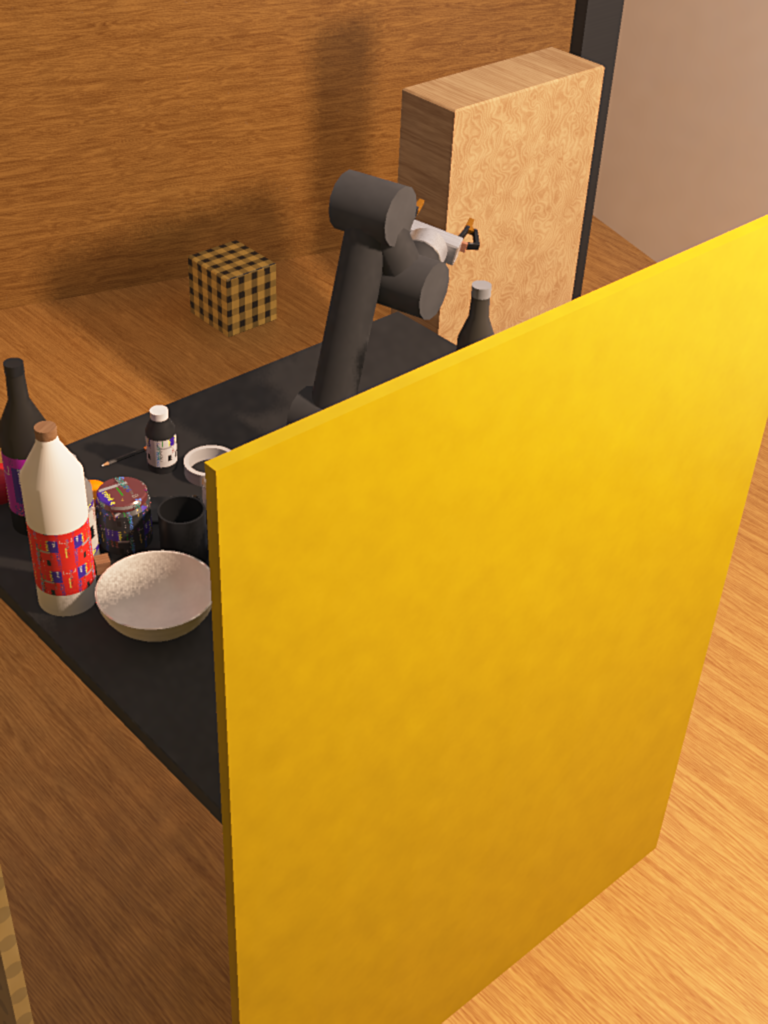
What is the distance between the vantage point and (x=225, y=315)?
4.416 metres

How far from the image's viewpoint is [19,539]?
2131mm

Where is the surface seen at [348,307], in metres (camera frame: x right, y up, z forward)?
(-0.057, 0.327, 2.130)

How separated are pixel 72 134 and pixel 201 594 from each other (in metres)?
2.763

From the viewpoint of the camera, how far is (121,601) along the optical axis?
1999 millimetres

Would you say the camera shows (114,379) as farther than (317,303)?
No

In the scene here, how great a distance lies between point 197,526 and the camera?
204.3 cm

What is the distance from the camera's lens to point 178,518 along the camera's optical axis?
2.105m

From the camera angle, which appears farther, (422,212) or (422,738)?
(422,212)

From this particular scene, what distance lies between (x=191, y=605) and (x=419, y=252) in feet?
2.241

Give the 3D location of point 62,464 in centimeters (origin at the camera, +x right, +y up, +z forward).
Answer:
(-44.7, 6.6, 185.4)

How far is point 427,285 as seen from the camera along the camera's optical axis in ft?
6.963

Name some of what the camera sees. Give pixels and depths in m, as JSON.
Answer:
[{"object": "bottle", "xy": [161, 441], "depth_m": 2.246}, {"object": "cube", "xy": [101, 563], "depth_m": 2.058}]

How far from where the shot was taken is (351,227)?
6.871 feet

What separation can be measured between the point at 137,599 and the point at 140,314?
270.9cm

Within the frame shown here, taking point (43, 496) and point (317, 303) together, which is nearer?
point (43, 496)

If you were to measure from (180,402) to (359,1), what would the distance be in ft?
8.316

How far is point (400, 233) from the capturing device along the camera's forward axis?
210.5 centimetres
